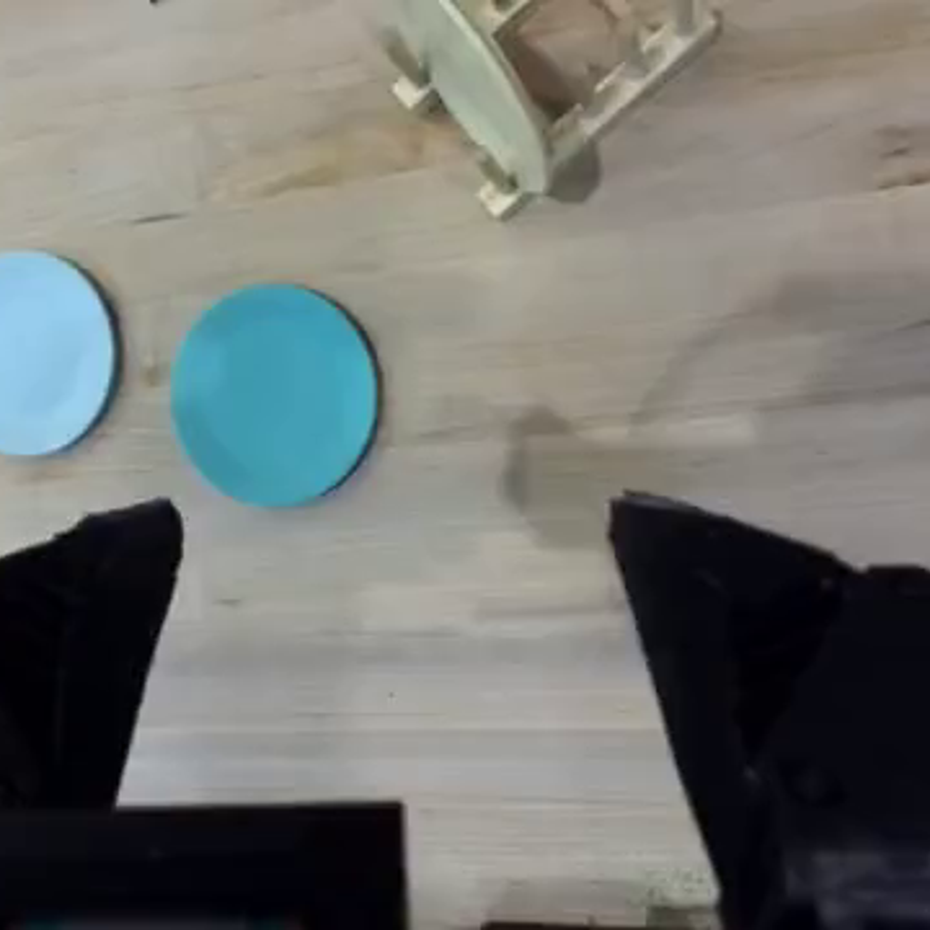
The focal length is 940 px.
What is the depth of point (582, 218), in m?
0.448
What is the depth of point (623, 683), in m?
0.454
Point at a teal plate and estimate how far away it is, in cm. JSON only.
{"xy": [277, 365], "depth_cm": 49.0}
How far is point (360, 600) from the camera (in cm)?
49.0
